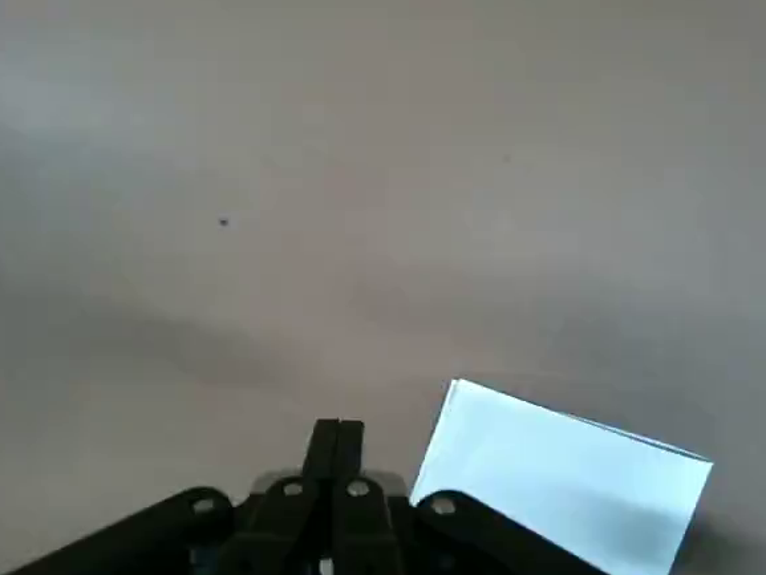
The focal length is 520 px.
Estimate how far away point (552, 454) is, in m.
0.266
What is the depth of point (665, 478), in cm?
27.0
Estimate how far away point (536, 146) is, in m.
0.251
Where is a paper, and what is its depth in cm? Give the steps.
Position in the image: (610, 493)
Endpoints: (432, 437), (685, 529)
Size in the image = sqrt((685 - 432)**2 + (529 - 437)**2) = 269 px
True size ~ 14.7 cm
Distance from the camera = focal length * true size / size in the image = 520 * 14.7 / 269 = 28.4 cm
